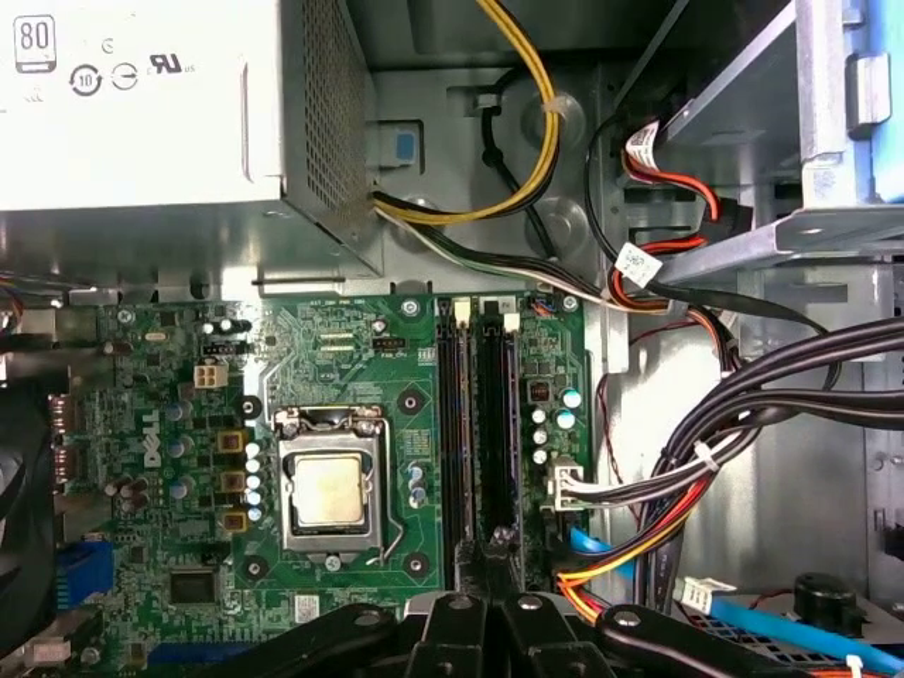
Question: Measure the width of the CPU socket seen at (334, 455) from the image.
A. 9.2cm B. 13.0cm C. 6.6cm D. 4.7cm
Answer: D. 4.7cm

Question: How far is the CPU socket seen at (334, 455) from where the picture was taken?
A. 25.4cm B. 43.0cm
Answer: A. 25.4cm

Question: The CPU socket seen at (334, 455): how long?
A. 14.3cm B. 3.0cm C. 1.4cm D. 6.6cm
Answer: D. 6.6cm

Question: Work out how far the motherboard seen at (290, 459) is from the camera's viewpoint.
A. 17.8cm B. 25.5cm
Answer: B. 25.5cm

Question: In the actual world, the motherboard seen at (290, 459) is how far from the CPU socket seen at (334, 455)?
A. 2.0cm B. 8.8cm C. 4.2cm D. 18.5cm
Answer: A. 2.0cm

